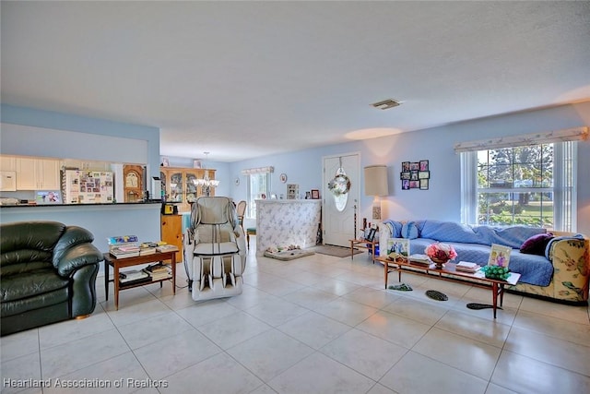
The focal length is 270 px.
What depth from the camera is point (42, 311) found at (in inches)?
95.2

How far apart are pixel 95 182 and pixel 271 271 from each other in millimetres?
4709

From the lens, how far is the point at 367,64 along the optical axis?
241cm

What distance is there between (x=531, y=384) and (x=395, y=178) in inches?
153

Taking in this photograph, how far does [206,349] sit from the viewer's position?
6.86 ft

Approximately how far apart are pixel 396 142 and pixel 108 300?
5082 millimetres

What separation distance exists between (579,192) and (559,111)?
1.08 m

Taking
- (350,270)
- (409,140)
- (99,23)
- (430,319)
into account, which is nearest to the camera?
(99,23)

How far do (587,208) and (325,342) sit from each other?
12.4 feet

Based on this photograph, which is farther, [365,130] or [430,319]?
[365,130]

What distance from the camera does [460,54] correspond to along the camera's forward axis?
2.25m

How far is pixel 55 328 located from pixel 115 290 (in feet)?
1.69

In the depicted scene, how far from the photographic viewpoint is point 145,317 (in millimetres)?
2631

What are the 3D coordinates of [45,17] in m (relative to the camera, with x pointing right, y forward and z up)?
(-1.63, 1.77, 1.17)

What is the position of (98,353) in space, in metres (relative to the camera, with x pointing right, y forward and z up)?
(-1.48, 2.04, -1.17)

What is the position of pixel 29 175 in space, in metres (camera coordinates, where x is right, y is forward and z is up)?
(-5.32, 5.43, 0.42)

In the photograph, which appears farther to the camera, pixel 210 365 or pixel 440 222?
pixel 440 222

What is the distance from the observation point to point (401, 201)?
203 inches

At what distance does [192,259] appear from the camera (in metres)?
3.06

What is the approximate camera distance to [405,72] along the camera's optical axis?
259 centimetres

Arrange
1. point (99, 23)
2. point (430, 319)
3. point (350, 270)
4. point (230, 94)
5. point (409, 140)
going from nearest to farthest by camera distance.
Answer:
point (99, 23) < point (430, 319) < point (230, 94) < point (350, 270) < point (409, 140)

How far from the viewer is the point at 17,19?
1.79m
